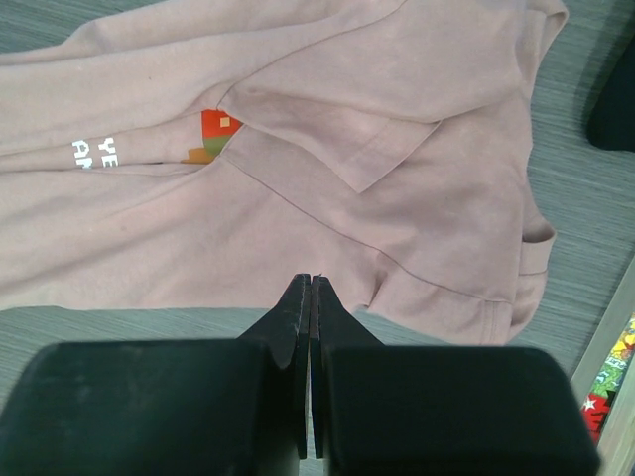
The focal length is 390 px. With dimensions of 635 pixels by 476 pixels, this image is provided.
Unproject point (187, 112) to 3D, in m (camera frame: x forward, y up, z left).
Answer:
(0.277, 0.090, 0.095)

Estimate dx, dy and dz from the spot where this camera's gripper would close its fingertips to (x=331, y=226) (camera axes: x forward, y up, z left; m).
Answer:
(0.124, 0.026, -0.012)

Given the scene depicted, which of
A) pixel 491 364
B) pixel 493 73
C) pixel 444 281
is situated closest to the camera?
pixel 491 364

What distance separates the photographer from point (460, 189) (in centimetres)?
26.6

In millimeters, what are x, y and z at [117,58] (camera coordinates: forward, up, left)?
(270, 126, 142)

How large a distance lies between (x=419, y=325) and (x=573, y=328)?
118 mm

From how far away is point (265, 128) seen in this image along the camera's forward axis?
0.270m

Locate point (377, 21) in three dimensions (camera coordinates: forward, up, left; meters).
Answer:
(0.251, 0.141, -0.038)

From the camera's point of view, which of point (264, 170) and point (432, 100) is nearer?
point (432, 100)

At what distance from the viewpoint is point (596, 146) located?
258mm

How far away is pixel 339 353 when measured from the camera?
0.038 m

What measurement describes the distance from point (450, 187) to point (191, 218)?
0.187 meters

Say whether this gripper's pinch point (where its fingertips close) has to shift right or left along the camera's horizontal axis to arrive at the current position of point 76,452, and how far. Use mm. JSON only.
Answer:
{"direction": "left", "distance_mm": 16}

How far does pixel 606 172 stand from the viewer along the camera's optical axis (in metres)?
0.265

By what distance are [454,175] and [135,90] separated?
233mm

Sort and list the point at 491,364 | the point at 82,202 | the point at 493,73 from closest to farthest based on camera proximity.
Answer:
the point at 491,364, the point at 493,73, the point at 82,202

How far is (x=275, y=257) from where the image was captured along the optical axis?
289 millimetres

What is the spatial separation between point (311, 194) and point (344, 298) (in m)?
0.077

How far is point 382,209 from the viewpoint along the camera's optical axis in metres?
0.267

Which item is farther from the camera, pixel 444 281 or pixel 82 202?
pixel 82 202

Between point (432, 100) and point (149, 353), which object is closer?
point (149, 353)

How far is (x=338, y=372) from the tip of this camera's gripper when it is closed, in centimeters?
11.3

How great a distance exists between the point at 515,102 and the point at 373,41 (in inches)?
4.00

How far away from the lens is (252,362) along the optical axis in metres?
0.038

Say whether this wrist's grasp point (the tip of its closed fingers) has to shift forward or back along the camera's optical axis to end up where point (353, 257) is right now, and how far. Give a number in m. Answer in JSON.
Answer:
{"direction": "forward", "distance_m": 0.122}

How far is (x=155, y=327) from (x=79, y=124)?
6.37 inches

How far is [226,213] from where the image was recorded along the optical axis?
28.5cm
